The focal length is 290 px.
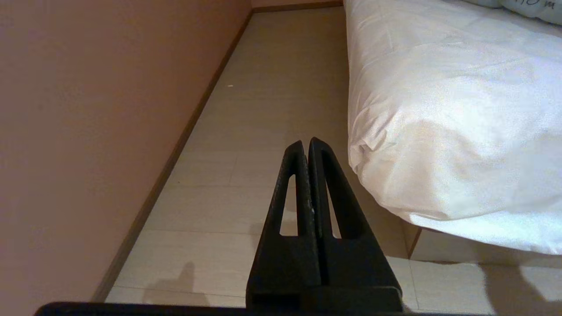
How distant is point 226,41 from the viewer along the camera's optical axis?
1.71 meters

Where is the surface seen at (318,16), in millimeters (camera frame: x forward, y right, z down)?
(1955, 255, -995)

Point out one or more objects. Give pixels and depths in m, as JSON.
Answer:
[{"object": "wall", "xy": [88, 109], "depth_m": 0.768}]

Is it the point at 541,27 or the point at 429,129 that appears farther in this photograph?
the point at 541,27

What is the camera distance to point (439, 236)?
2.164 ft

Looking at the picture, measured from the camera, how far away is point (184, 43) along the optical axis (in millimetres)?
1240

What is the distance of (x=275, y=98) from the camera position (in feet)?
4.49

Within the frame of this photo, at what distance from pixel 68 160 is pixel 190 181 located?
1.406 feet

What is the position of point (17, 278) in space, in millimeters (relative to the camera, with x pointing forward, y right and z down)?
(601, -555, 245)

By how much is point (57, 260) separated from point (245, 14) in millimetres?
1904

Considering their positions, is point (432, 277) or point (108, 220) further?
point (108, 220)

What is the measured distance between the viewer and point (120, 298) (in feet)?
2.70

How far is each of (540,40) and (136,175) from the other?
3.460 feet

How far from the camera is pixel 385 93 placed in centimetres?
45.8

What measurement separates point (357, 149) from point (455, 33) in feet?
0.91

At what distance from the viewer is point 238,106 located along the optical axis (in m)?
1.37

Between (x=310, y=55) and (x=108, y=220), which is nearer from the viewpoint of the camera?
(x=108, y=220)

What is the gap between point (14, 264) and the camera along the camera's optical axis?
59.5 centimetres
